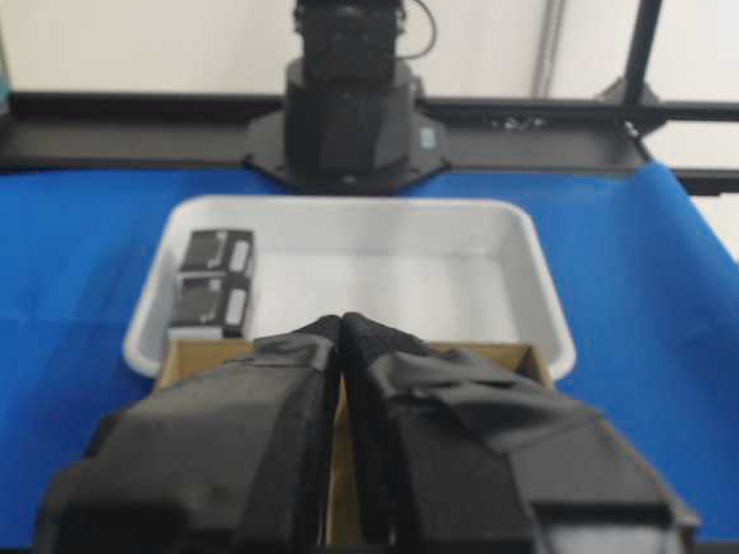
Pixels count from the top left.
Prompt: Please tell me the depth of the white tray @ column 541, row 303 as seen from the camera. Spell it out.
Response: sixty-one centimetres

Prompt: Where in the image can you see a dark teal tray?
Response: not visible

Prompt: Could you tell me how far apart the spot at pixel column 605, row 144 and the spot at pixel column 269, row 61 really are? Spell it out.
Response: eighty-four centimetres

